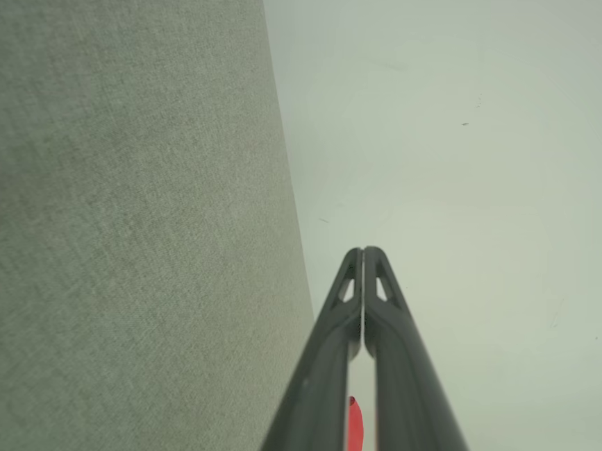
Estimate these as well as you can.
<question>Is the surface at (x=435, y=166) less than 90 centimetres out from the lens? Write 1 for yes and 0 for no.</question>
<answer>1</answer>
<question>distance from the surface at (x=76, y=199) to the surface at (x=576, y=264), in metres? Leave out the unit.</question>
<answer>0.665</answer>
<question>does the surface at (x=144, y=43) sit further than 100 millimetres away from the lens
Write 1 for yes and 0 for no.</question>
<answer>1</answer>
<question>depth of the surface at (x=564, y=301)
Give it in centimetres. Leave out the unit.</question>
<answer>52.5</answer>
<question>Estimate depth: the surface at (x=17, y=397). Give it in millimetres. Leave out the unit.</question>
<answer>133</answer>
